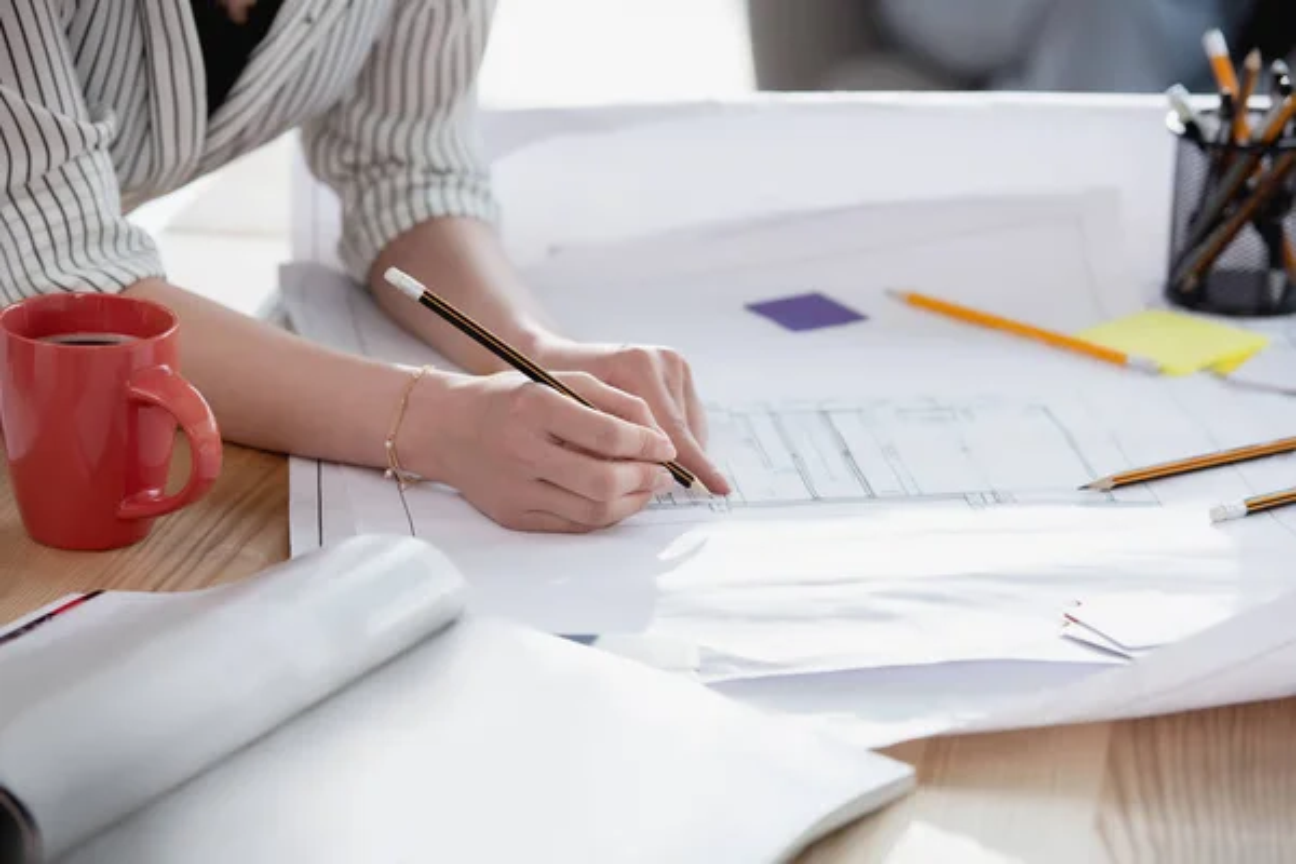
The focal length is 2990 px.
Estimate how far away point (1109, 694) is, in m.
1.226
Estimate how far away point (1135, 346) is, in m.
1.637
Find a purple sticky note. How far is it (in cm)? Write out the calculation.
Pixel: (806, 312)
Edge pixels: (748, 307), (862, 316)
Size in pixels = √((862 − 748)² + (316 − 307)²) = 114 px
True size ≈ 6.5 cm
Distance = focal length × true size ÷ size in pixels = 2990 × 6.5 ÷ 114 = 170.5 cm
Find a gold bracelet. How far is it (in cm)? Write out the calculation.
Pixel: (396, 428)
Edge pixels: (400, 489), (415, 370)
Size in pixels = √((415 − 400)² + (489 − 370)²) = 120 px
True size ≈ 5.7 cm
Distance = focal length × true size ÷ size in pixels = 2990 × 5.7 ÷ 120 = 142.0 cm
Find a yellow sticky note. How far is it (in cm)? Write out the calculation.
Pixel: (1178, 340)
Edge pixels: (1076, 333), (1266, 344)
Size in pixels = √((1266 − 1076)² + (344 − 333)²) = 190 px
True size ≈ 10.5 cm
Distance = focal length × true size ÷ size in pixels = 2990 × 10.5 ÷ 190 = 165.2 cm
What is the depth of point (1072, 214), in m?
1.800
